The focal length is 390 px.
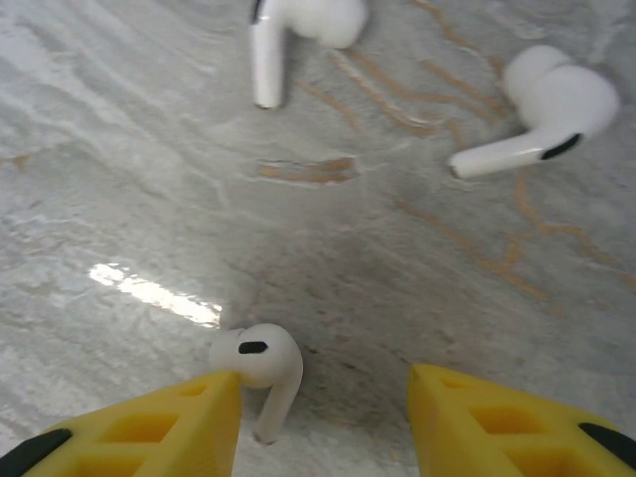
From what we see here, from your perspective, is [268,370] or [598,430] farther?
[268,370]

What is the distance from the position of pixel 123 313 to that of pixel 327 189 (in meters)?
0.065

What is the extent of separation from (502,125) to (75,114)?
106 millimetres

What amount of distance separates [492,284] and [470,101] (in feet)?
0.143

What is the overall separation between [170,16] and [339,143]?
51 mm

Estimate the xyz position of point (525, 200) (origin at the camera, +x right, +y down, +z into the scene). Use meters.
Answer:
(0.048, -0.009, 0.090)

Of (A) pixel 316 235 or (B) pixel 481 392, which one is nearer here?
(B) pixel 481 392

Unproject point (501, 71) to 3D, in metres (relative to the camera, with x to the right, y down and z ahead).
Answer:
(0.041, -0.038, 0.087)

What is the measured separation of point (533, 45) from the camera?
0.280ft

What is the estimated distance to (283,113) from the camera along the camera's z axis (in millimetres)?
93

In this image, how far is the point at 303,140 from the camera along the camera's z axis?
0.094 metres

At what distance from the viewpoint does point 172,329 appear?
105mm

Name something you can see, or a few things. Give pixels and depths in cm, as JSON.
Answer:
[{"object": "white earbud", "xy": [260, 363], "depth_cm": 9.4}]

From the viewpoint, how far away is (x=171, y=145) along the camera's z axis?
0.097 m

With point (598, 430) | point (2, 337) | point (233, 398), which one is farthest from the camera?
point (2, 337)

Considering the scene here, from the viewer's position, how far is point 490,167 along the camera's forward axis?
83mm

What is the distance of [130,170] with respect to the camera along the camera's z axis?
100mm

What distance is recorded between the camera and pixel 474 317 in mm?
96
